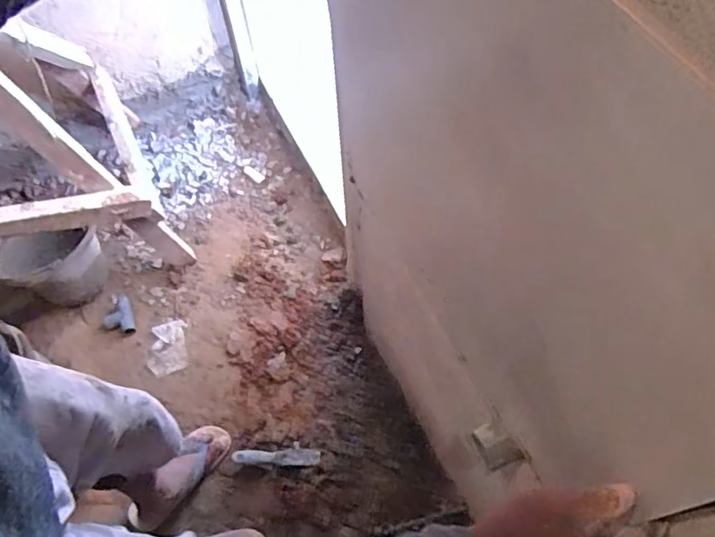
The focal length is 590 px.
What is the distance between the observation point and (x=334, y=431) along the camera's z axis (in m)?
1.346

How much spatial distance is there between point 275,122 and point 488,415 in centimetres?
124.4

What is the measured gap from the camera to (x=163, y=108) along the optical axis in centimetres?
178.4

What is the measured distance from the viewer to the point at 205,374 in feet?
4.711

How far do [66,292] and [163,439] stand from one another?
73.0 cm

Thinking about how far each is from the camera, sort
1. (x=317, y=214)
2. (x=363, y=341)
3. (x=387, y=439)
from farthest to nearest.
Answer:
(x=317, y=214) > (x=363, y=341) > (x=387, y=439)

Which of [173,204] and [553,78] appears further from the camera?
[173,204]

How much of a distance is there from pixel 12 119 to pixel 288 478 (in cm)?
89.4

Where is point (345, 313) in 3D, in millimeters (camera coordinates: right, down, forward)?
(-30, 114, 1509)

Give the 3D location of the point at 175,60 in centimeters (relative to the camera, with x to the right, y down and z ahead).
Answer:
(-51.5, -59.0, 168.0)

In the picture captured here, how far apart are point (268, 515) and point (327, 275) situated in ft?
1.940

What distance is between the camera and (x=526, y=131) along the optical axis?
386 mm

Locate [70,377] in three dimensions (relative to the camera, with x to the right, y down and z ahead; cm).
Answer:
(-38.2, 14.4, 78.8)

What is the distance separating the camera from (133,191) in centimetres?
125.7

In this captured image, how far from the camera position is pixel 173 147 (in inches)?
71.00

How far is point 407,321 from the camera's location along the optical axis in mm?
1021

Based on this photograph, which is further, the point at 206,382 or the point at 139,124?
the point at 139,124

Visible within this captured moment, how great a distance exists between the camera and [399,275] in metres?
0.931

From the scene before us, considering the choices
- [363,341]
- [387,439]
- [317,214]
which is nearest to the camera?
[387,439]

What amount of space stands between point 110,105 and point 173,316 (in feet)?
1.879

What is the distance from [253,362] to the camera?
56.60 inches

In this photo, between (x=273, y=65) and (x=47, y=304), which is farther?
(x=273, y=65)

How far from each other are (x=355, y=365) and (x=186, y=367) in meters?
0.414
